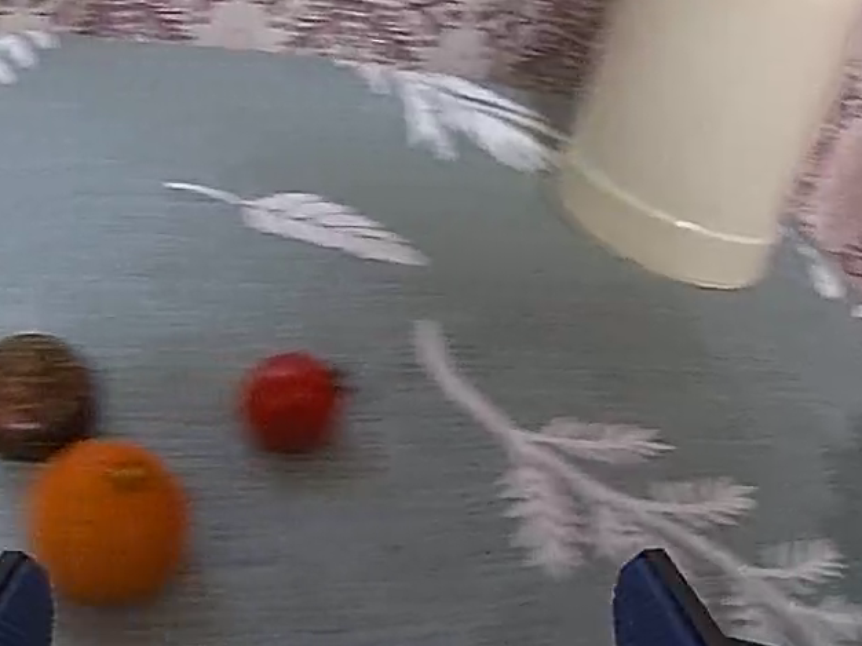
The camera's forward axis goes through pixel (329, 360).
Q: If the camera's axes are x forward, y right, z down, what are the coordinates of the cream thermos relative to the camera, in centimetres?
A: (32.6, 17.7, -13.6)
